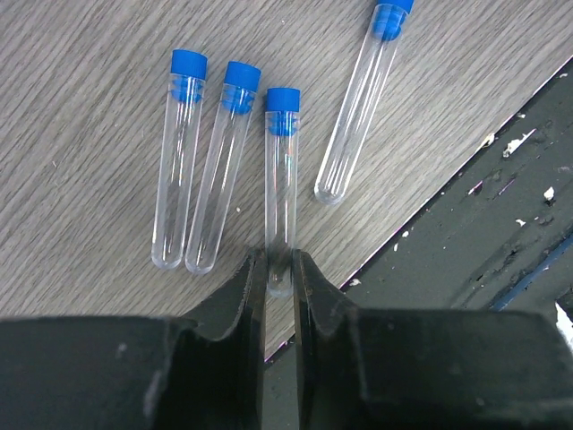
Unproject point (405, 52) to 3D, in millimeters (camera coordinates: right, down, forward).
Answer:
(47, -65, 139)

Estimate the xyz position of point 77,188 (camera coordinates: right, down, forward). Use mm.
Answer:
(-85, -12, 142)

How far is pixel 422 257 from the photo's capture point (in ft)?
0.517

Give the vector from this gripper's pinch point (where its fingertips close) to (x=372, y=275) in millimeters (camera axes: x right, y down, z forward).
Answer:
(41, 8, 9)

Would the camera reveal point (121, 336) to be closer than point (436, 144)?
Yes

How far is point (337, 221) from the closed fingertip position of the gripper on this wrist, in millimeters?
30

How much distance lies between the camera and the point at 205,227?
148mm

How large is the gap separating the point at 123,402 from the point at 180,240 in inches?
4.85

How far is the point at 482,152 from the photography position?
14.9 cm

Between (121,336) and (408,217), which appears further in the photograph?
(408,217)

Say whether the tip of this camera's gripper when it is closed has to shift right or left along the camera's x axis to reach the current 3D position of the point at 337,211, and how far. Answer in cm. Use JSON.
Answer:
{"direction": "right", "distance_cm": 2.5}

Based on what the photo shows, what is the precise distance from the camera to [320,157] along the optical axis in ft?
0.476

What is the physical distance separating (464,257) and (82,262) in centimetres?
16.8

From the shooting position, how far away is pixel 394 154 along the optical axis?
0.482 ft

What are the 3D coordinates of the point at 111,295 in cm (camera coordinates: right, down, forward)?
(-7.7, 3.4, 15.2)

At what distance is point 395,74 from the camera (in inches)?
5.52

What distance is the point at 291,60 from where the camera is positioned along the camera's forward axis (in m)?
0.137

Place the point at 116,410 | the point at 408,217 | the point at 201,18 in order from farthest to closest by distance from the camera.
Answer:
1. the point at 408,217
2. the point at 201,18
3. the point at 116,410

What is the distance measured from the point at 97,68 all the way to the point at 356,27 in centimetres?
10.1

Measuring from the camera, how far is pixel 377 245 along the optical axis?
0.509 ft

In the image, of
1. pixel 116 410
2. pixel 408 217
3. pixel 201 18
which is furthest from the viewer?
pixel 408 217

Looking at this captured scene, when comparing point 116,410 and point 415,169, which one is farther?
point 415,169

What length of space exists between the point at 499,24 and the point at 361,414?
6.35 inches

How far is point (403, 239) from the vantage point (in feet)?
0.509

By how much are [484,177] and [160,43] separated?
0.144 m

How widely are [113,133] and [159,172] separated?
0.023 meters

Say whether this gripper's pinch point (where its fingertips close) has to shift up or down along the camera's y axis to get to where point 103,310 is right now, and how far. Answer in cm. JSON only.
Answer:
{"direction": "down", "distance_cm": 2.3}
